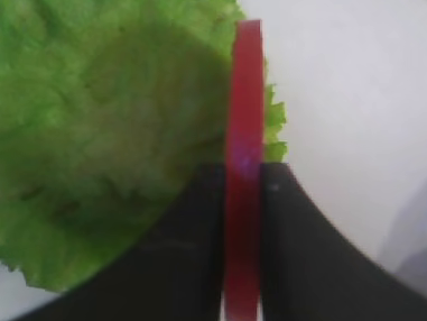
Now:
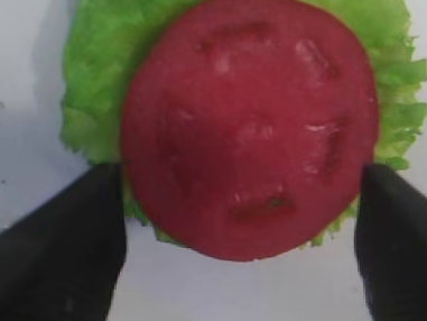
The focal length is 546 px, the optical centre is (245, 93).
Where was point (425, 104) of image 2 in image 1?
[284, 143]
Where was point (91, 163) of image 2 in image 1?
out of view
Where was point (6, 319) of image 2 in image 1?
on the gripper
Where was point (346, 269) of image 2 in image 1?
hidden
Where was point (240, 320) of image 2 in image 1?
out of view
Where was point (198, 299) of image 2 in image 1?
out of view
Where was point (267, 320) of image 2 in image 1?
out of view
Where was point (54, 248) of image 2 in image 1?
on the gripper
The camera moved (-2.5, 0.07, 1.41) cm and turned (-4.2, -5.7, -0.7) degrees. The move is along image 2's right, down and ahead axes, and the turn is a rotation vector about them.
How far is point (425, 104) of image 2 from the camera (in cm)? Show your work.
In image 1: (284, 143)
Lens distortion: small
With the camera's turn undone = (284, 143) rotated by (4.2, 5.7, 0.7) degrees = (339, 104)
Shift in x = 339 − 425 = -86 px
Pixels from centre = 339 − 245 = 94 px
Depth = (focal length × move right − pixels from centre × move ahead) / shift = (546 × (-2.5) − 94 × 1.41) / (-86) = (-1365 − 132.54) / (-86) = -1497.54 / (-86) = 17.4 cm
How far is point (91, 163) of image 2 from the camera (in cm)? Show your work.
In image 1: out of view, so can't triangulate
Depth by eye ≈ 16.7 cm
